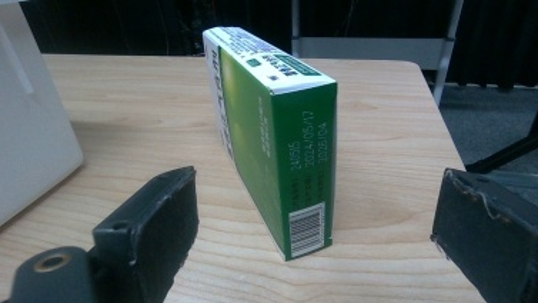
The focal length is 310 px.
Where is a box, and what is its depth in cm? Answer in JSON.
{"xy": [273, 95], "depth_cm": 11.2}
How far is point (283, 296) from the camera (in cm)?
14.6
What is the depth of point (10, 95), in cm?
18.5
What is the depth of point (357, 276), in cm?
15.3
